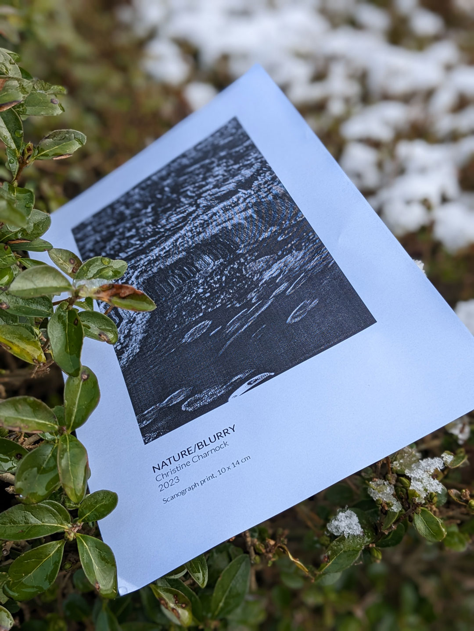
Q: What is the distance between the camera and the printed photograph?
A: Approximately 0.276 meters
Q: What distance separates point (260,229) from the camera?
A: Approximately 0.278 meters
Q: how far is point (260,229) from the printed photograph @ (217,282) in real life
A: Approximately 0.030 meters
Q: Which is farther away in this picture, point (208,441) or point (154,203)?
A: Point (154,203)
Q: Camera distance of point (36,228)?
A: Approximately 0.255 meters
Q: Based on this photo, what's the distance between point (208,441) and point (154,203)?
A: Approximately 0.124 meters
